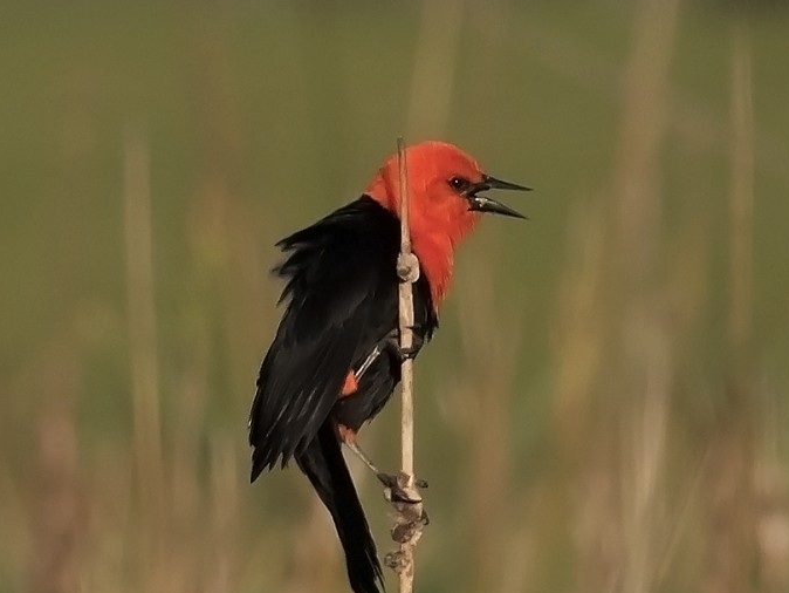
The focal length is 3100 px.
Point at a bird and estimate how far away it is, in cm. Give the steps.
Position in the image: (362, 329)
Edges: (349, 580), (427, 141)
Size in pixels = √((427 - 349)² + (580 - 141)²) = 446 px
Physical size ≈ 17.5 cm
Depth = focal length × physical size / size in pixels = 3100 × 17.5 / 446 = 121.6 cm
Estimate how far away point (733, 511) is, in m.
1.52
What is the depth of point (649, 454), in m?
1.49
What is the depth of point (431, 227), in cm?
128.1
